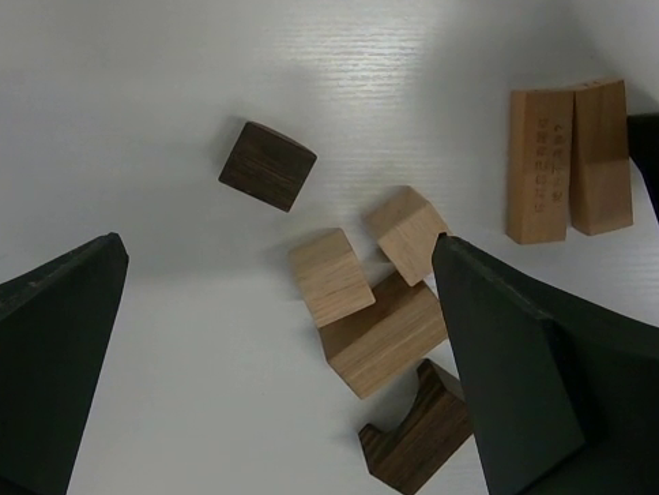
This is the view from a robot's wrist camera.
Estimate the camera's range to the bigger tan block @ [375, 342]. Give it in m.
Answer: The camera is 0.250 m from the bigger tan block @ [375, 342].
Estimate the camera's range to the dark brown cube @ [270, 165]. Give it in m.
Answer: The camera is 0.237 m from the dark brown cube @ [270, 165].
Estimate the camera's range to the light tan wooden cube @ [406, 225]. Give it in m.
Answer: The camera is 0.238 m from the light tan wooden cube @ [406, 225].
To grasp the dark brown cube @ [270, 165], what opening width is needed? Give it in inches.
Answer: About 1.4 in across.
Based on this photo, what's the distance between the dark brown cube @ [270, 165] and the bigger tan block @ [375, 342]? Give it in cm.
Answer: Approximately 9.7 cm.
